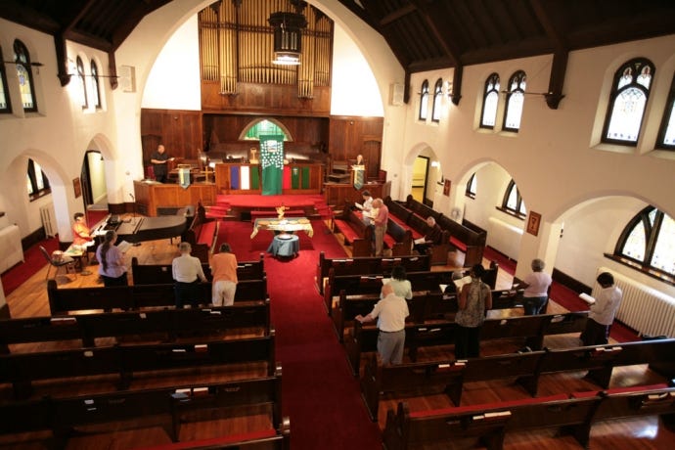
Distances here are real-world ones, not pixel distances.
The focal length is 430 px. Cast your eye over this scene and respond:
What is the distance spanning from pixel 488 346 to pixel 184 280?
483 cm

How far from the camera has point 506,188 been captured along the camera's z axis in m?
12.2

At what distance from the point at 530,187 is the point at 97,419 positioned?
8491 millimetres

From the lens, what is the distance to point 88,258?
1015 centimetres

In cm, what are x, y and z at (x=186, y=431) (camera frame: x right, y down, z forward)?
(-164, 225, 466)

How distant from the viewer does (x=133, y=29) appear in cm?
1301

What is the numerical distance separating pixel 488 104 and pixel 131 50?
10659 millimetres

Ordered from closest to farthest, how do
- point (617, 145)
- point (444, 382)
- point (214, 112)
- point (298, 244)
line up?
1. point (444, 382)
2. point (617, 145)
3. point (298, 244)
4. point (214, 112)

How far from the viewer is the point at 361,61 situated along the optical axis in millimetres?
16484

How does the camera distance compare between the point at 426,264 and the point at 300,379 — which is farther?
the point at 426,264

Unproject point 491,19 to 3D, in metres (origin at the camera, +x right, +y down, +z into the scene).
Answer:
(3.41, -4.56, 9.48)

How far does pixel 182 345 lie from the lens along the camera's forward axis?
5047 mm

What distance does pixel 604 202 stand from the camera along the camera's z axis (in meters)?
8.88

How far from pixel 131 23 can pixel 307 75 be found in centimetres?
605

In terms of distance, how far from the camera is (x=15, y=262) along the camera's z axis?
31.2 feet

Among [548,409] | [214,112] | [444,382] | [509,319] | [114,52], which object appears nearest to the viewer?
[548,409]

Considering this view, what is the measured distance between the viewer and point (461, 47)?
11.5m

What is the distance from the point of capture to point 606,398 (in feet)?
14.3

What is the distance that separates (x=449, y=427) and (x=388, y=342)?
4.64 feet

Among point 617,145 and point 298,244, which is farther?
point 298,244

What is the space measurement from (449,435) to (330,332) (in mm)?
3153

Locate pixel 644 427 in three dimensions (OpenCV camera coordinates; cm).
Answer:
(359, 238, 501)

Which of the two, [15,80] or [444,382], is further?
[15,80]
